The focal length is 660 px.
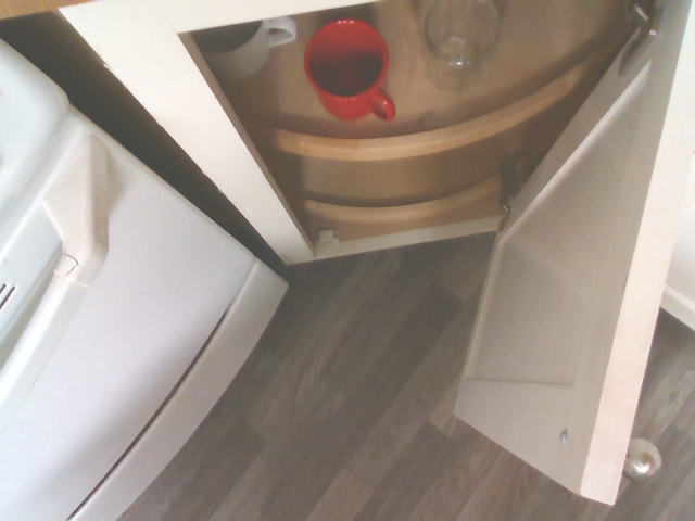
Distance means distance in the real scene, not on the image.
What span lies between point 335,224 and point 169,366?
406 millimetres

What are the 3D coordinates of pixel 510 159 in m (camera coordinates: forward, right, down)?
(1.017, 0.250, -0.148)

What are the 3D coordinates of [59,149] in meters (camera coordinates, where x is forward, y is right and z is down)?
(0.436, -0.190, -0.069)

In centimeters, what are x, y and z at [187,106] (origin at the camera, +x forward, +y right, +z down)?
(47.9, -11.7, -10.7)

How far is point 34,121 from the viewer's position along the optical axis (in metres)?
0.417

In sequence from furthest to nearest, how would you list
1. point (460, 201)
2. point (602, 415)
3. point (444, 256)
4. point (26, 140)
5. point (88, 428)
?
point (444, 256)
point (460, 201)
point (88, 428)
point (26, 140)
point (602, 415)

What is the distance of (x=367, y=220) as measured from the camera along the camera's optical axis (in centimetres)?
105.4

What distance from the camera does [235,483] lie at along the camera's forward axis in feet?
3.771

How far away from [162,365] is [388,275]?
1.681 ft

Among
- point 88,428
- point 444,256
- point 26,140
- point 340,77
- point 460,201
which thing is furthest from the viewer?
point 444,256

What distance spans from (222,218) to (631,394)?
585mm

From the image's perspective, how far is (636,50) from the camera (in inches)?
18.22

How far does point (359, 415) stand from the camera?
1.154 m

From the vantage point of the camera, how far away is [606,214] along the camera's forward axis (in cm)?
43.7

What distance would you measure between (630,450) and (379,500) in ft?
1.405

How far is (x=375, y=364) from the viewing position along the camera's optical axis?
1.167 metres

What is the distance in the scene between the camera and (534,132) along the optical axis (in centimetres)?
100.8

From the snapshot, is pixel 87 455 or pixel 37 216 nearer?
pixel 37 216

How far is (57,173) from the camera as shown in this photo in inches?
17.23

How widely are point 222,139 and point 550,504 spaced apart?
87.9 centimetres

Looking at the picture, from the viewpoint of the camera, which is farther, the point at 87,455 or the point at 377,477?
the point at 377,477

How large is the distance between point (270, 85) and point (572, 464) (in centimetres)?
56.7

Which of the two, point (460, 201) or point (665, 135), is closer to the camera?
point (665, 135)
